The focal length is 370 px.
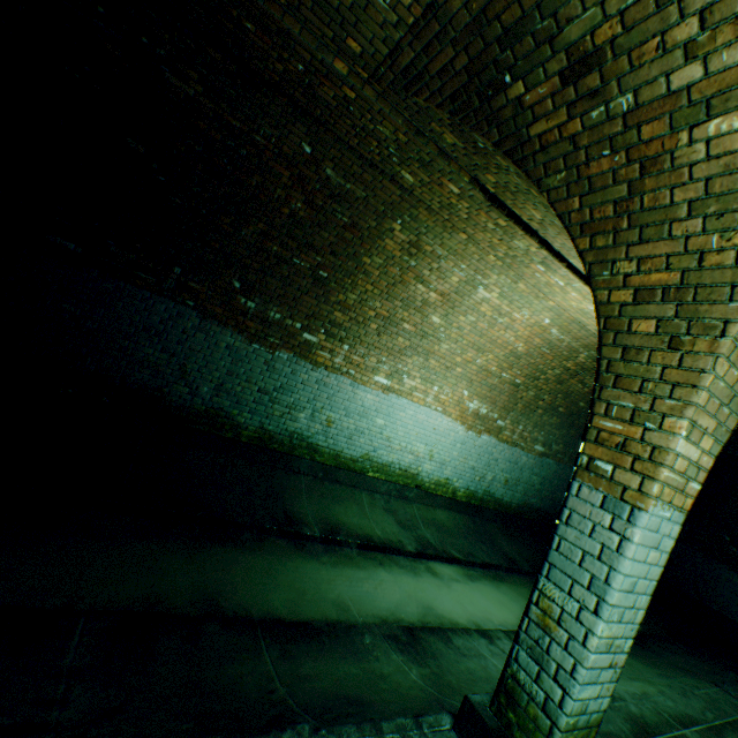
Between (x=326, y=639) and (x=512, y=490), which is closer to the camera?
(x=326, y=639)

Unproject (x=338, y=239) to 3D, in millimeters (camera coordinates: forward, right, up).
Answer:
(5527, -458, 1943)

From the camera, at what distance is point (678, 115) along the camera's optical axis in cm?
195

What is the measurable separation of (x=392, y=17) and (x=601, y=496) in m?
3.57

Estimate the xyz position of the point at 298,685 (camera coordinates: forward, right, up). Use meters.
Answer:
(2.58, -0.50, -2.21)

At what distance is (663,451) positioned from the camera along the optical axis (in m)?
2.07

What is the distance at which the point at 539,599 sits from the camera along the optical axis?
7.73ft

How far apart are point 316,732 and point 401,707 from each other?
79cm

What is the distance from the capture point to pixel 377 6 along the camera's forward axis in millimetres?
2629

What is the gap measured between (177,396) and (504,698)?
5116mm

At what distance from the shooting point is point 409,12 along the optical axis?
2.58 meters

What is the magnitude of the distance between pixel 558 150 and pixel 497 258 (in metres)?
2.88

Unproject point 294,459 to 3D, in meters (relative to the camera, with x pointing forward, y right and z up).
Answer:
(6.32, -1.27, -1.55)

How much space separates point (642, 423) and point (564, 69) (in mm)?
2196

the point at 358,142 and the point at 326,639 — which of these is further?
the point at 358,142

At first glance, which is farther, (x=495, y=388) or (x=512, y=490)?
(x=512, y=490)

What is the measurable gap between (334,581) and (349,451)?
267cm

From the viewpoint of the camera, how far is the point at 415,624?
425cm

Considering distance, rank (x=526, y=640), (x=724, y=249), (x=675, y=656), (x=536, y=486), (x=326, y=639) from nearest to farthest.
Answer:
(x=724, y=249) < (x=526, y=640) < (x=326, y=639) < (x=675, y=656) < (x=536, y=486)

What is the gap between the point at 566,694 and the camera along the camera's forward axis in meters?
2.06

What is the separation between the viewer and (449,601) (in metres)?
5.11

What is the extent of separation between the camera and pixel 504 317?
6.85 m

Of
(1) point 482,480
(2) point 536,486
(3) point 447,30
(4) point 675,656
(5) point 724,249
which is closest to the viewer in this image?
(5) point 724,249
